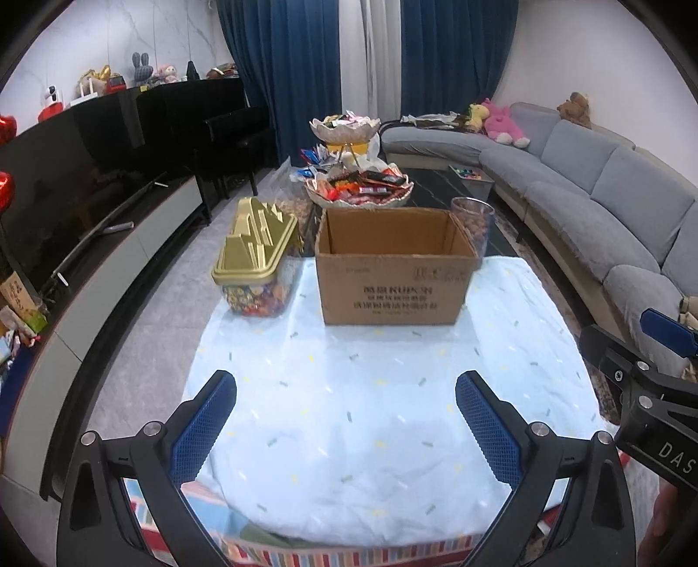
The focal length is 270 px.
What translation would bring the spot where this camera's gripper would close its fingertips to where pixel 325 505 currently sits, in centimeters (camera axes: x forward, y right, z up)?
(12.1, -2.5, -21.7)

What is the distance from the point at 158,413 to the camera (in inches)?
28.58

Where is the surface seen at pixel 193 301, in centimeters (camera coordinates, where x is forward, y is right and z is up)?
(113.0, -72.6, -2.4)

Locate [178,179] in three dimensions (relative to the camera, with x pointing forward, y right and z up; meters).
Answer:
(1.417, -1.124, 0.787)

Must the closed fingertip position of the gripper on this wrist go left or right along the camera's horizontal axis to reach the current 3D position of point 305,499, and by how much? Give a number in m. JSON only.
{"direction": "left", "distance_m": 0.049}

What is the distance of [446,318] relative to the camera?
43.2 centimetres

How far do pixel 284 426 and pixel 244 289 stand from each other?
0.779 feet

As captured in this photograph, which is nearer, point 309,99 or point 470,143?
point 470,143

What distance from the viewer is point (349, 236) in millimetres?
495

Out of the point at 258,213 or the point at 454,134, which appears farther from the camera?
the point at 454,134

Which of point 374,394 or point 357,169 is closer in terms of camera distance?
point 374,394

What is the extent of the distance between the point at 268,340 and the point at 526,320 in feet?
1.597

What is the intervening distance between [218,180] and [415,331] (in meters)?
2.086

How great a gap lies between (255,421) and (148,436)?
1.038 feet

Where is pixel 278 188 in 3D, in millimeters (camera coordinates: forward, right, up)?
(622, -168, 271)

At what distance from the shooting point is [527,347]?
39.4 centimetres

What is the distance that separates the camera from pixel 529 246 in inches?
51.70

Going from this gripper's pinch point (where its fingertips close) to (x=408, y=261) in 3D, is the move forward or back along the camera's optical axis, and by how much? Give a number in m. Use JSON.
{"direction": "forward", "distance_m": 0.222}

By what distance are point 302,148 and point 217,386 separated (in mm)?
2741

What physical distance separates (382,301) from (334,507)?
303 millimetres

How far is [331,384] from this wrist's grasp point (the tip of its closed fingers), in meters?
0.267

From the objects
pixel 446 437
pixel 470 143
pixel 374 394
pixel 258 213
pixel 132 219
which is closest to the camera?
pixel 446 437

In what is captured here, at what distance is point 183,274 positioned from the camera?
4.241 ft

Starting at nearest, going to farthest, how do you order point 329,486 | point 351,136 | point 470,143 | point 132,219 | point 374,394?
point 329,486 → point 374,394 → point 351,136 → point 132,219 → point 470,143

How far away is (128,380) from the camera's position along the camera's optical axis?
2.651ft

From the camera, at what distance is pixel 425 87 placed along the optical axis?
76.87 inches

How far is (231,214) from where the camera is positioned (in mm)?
1780
